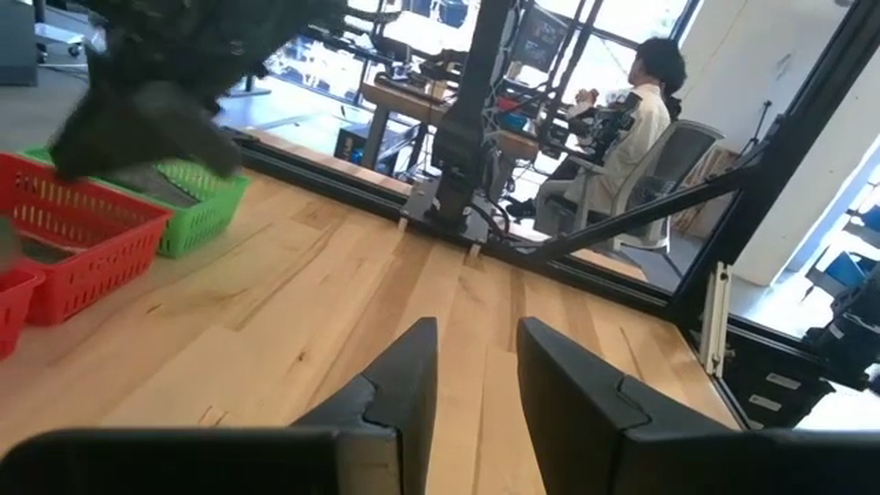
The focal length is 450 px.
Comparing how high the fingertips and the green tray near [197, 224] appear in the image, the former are lower.
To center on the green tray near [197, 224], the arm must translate left.
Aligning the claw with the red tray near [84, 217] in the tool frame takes 31.0 centimeters to the left and 4.3 centimeters down.
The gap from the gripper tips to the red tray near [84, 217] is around 40.5 centimeters.
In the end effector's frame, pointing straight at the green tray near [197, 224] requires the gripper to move down.
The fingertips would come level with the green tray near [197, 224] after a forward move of 29.1 centimeters.
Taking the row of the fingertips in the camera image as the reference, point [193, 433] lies below it.
